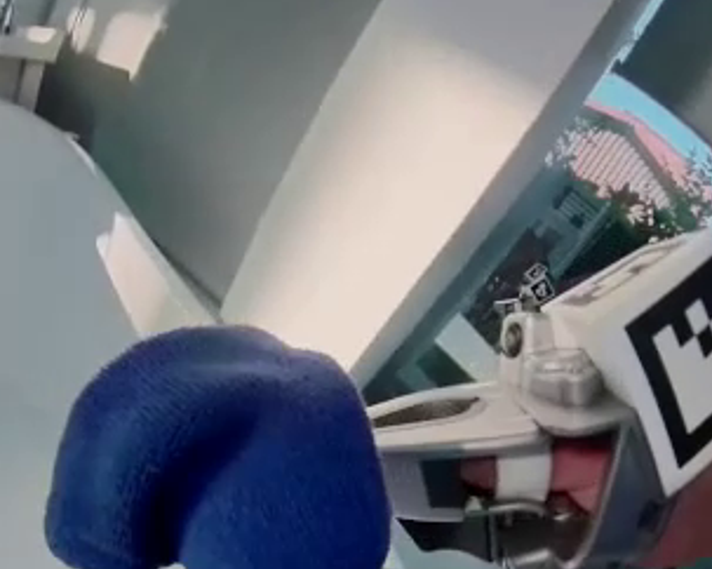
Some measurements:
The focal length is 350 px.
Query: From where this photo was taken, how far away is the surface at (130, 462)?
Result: 5.7 centimeters.
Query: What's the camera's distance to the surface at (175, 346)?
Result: 7.1 centimeters.
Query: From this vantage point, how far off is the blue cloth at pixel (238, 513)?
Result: 6.0 centimeters.
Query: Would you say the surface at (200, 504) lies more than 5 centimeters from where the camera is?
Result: Yes.
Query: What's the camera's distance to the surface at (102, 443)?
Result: 5.8 centimeters.
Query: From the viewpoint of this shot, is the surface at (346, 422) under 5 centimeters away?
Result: No.
